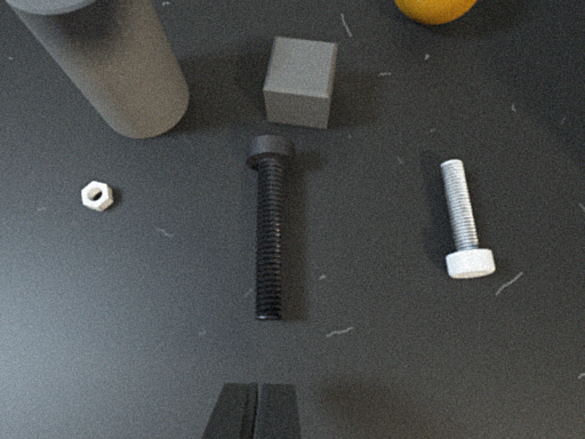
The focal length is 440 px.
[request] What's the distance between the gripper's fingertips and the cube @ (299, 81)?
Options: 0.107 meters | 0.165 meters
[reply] 0.107 meters
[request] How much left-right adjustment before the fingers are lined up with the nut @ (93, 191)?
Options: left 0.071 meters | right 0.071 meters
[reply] left 0.071 meters
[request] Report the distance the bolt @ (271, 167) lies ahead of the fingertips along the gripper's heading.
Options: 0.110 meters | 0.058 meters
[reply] 0.058 meters
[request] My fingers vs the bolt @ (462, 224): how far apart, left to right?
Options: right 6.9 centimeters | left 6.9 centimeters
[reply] right 6.9 centimeters
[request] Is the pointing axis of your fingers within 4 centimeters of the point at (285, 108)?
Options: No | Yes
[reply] No
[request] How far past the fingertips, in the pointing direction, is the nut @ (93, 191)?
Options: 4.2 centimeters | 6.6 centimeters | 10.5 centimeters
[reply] 6.6 centimeters
